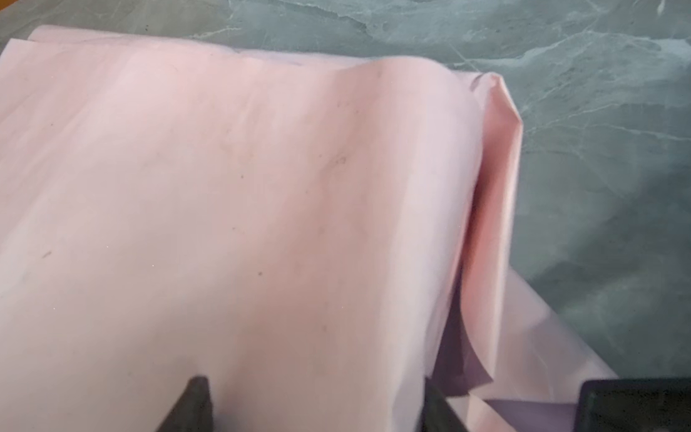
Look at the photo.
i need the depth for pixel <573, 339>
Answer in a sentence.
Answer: Pixel <573, 339> sits 0.161m from the camera.
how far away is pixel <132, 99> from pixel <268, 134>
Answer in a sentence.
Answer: The distance of pixel <268, 134> from pixel <132, 99> is about 0.054m.
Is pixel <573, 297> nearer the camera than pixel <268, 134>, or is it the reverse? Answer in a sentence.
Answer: Weighing pixel <573, 297> against pixel <268, 134> for camera distance, the nearer is pixel <268, 134>.
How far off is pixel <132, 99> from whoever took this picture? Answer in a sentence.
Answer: The z-distance from the camera to pixel <132, 99> is 0.131m.
